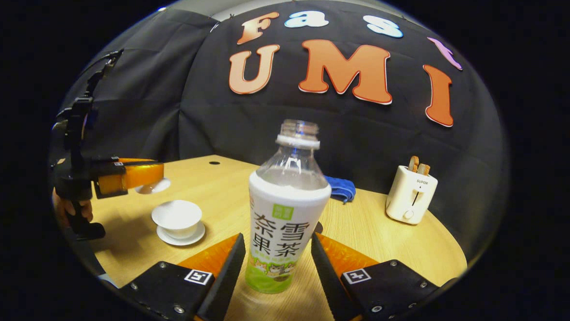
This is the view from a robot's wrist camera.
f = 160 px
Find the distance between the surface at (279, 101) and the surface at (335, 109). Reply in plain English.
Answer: Roughly 22.0 centimeters.
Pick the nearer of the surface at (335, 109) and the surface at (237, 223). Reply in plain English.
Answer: The surface at (237, 223), it seems.
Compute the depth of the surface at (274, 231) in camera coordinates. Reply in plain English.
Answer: Roughly 9.8 centimeters from the viewpoint.
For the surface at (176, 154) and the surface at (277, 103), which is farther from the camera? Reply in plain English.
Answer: I think the surface at (176, 154).
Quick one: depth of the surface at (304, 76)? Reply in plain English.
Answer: About 51.0 centimeters.
